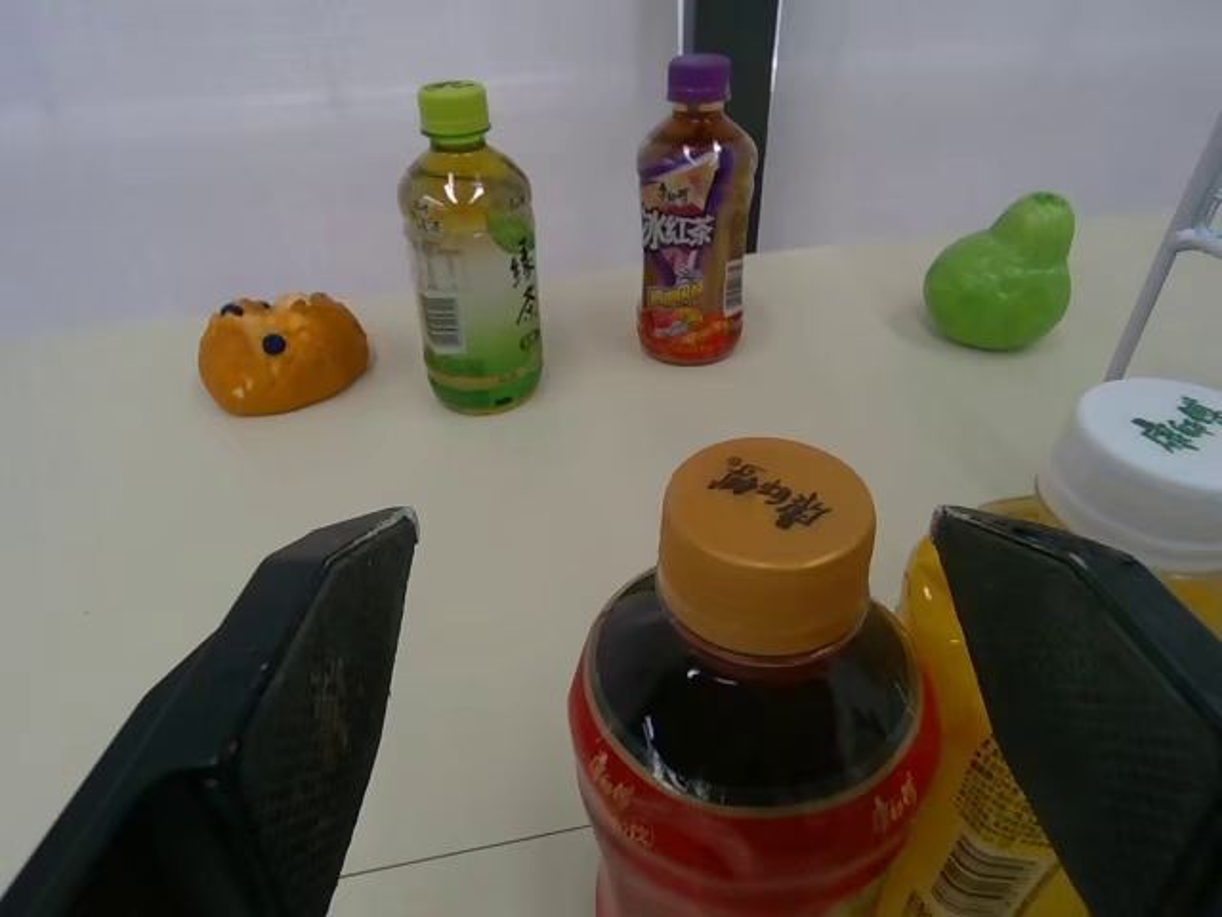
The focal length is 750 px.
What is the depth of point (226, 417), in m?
0.408
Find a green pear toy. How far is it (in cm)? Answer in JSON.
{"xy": [1005, 279], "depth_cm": 41.3}
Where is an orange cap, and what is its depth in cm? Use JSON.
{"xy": [766, 524], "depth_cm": 10.0}
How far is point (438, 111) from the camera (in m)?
0.328
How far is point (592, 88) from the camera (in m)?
0.609
